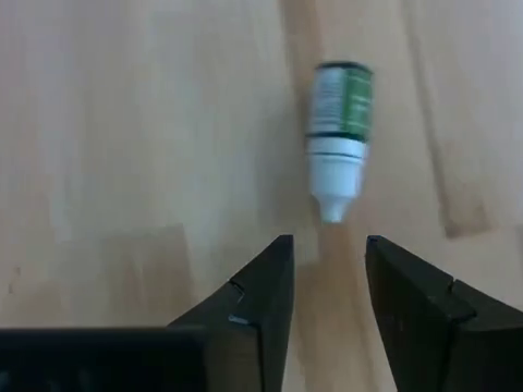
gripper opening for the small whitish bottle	17 millimetres
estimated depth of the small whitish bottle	103 millimetres
